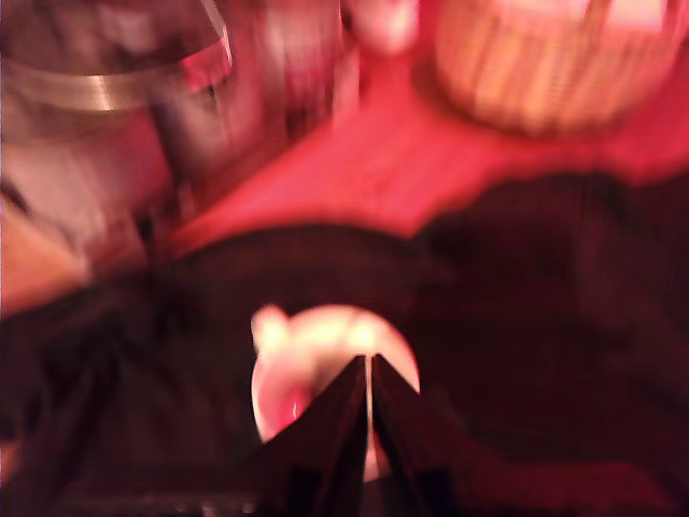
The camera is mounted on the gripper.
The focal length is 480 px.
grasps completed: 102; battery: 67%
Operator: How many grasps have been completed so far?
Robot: 102 grasps have been completed.
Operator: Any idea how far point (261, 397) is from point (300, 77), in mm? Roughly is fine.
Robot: About 285 mm
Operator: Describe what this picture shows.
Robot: A blurry, red-tinted view from a gripper shows a pale round object against a dark area, with containers and other items on a red surface behind it.
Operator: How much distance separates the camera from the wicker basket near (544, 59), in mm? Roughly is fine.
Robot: About 423 mm
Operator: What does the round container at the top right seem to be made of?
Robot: It seems to be made of woven wicker.
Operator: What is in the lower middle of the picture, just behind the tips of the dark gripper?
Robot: It is a pale, rounded object that looks like a cup or small bowl.
